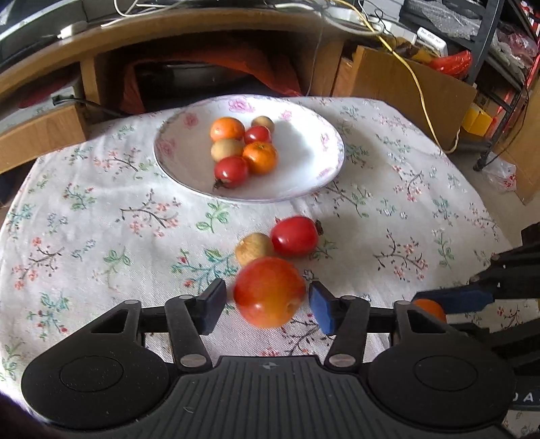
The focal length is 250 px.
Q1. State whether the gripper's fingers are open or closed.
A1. The gripper is open, with its two black fingers spread apart.

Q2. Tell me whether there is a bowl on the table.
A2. Yes, there is.

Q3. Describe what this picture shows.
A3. Black gripper fingers reach toward a few round red, orange and tan fruit-like objects on a flower-patterned tablecloth, with a white bowl holding more of them behind.

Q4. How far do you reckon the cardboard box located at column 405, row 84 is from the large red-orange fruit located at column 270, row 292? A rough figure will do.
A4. The estimated distance from the large red-orange fruit located at column 270, row 292 to the cardboard box located at column 405, row 84 is 47cm.

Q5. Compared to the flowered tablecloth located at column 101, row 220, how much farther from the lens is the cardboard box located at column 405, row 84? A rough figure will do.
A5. With the flowered tablecloth located at column 101, row 220 set to zero depth, the cardboard box located at column 405, row 84 sits at 19cm.

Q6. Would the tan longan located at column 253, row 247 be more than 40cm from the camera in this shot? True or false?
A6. False.

